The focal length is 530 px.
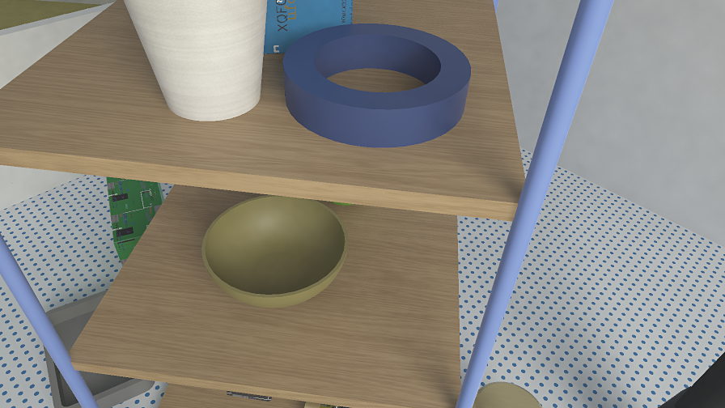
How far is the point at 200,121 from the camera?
30.1cm

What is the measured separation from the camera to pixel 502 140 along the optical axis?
299 mm

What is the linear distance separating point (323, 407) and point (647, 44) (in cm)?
70.0

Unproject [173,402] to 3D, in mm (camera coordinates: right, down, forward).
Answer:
(-217, 228, 608)

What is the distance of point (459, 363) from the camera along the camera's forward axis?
42.6 cm

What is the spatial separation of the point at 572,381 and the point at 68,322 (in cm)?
65.4

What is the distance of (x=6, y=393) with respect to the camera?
622 millimetres

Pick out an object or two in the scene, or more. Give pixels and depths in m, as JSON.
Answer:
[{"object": "bowl", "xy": [275, 250], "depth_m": 0.506}]

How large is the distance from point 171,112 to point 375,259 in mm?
258

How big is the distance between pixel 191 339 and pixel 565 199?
0.716m

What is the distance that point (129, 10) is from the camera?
266 millimetres

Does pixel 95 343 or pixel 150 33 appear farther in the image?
pixel 95 343

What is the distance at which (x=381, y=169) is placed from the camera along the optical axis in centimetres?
27.4

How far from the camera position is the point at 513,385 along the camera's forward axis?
1.749 feet

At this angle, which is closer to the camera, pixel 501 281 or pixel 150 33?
pixel 150 33

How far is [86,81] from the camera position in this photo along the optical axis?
331 mm

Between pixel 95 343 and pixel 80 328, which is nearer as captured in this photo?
pixel 95 343

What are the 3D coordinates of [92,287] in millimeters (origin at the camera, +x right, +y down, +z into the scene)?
(-380, 118, 744)
